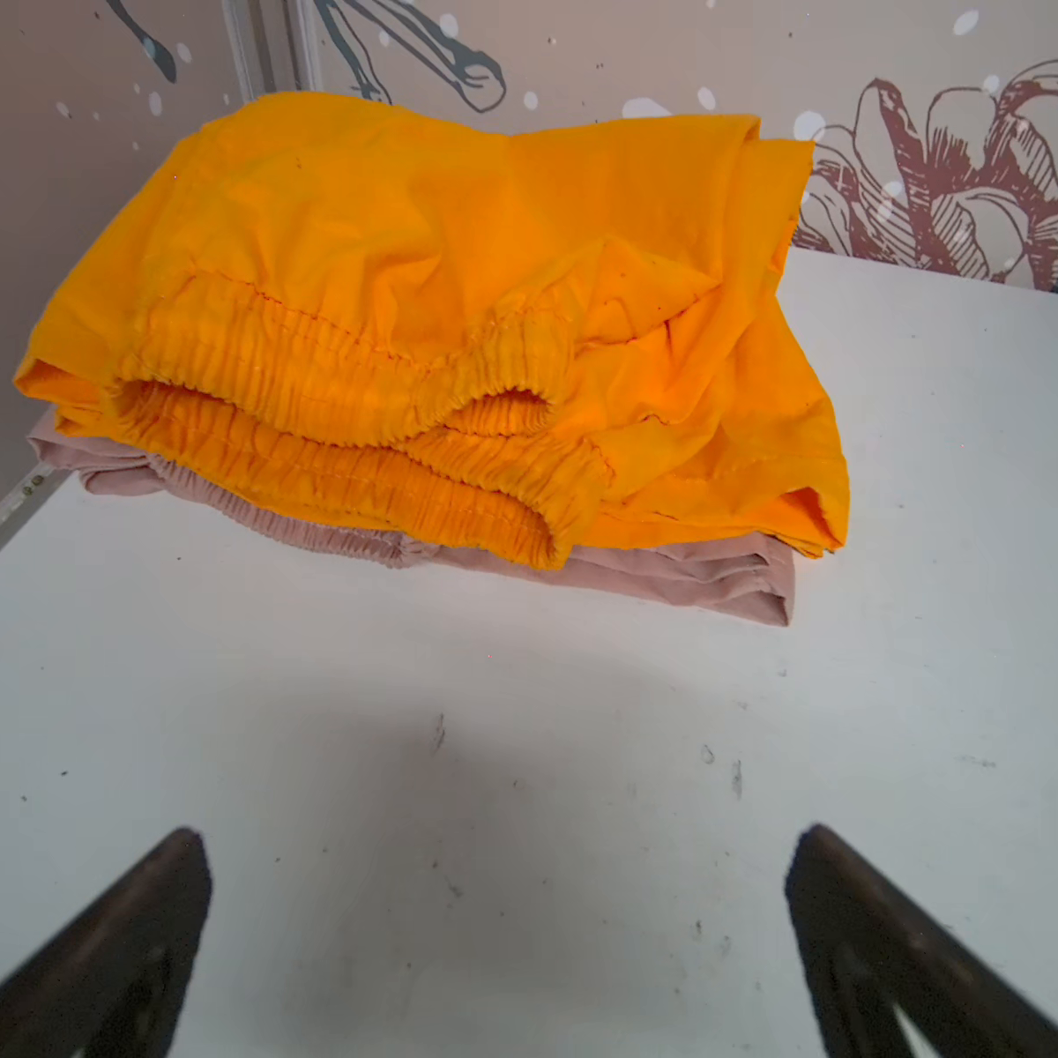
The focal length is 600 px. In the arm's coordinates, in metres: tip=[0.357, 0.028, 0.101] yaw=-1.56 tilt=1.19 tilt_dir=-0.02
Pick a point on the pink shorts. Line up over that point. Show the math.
Pink shorts: pixel (687, 583)
Where the gripper would land: (470, 952)
Gap right in the picture ≈ 0.081 m
Gap up in the picture ≈ 0.108 m
Picture right, in the arm's axes = (cos(yaw), sin(yaw)) = (cos(-1.56), sin(-1.56)) = (0.011, -1.000)
Picture up, in the arm's axes = (-sin(yaw), cos(yaw)) = (1.000, 0.011)
Move = gap right × picture right + gap up × picture up = 0.081 × (0.011, -1.000) + 0.108 × (1.000, 0.011) = (0.109, -0.080) m
Target = tip + move = (0.357, 0.028) + (0.109, -0.080) = (0.466, -0.052) m
Length of the move = √(0.109² + (-0.080)²) = 0.135 m
Lined up already (within 0.02 m)? 0.135 ≥ 0.02, so no
